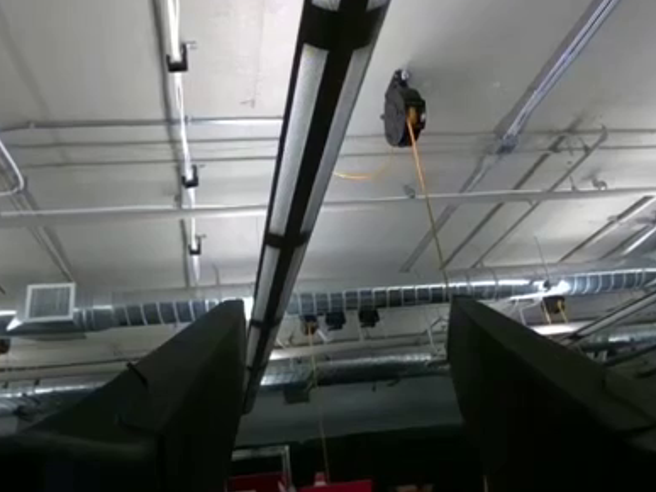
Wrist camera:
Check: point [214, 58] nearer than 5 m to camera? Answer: yes
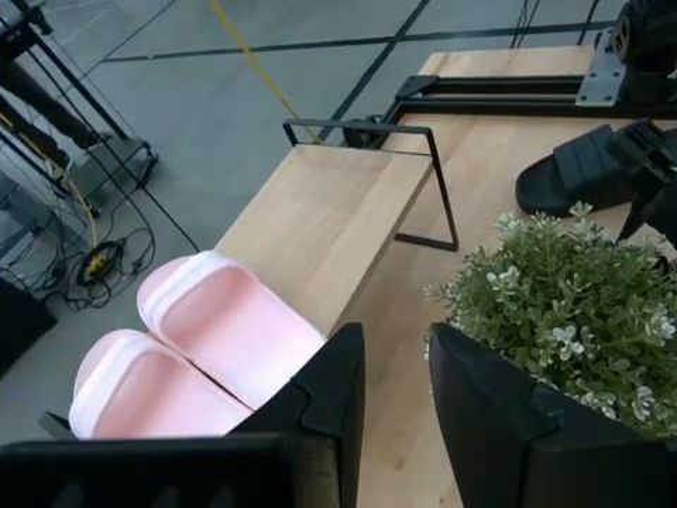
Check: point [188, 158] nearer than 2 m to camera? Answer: no
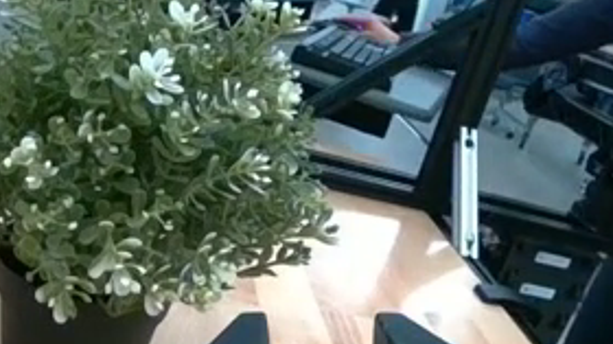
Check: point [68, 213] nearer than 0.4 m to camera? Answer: yes
